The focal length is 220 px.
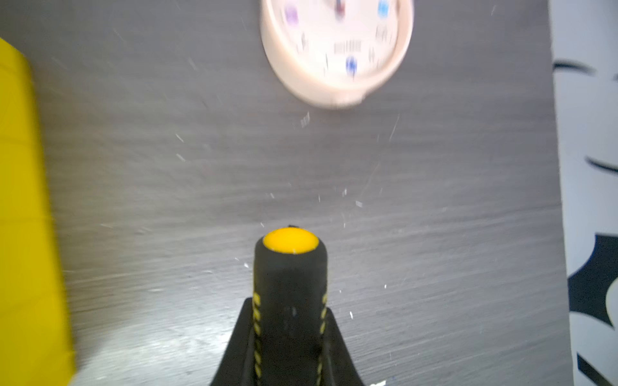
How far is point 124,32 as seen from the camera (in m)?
0.157

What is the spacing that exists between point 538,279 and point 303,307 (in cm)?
32.0

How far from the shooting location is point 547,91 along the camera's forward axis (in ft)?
0.801

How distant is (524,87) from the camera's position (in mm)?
237

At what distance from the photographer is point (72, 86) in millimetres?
150

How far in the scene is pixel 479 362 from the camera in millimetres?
222

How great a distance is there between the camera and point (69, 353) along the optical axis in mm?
148

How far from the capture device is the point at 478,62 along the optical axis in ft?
0.738

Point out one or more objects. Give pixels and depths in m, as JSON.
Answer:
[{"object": "screwdriver", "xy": [289, 270], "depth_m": 0.063}]

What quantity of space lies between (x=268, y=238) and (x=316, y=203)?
11.6 cm

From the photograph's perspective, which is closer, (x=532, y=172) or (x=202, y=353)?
(x=202, y=353)

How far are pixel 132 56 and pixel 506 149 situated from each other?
0.354m

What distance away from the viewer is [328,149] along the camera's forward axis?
0.620 feet

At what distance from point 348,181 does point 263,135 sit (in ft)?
0.270

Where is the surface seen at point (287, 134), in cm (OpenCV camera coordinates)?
(-1.1, -4.5, 18.1)

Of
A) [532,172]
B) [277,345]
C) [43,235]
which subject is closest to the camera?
[277,345]

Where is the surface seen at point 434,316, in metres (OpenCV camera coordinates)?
(0.132, 0.113, 0.211)

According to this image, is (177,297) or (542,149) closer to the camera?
(177,297)
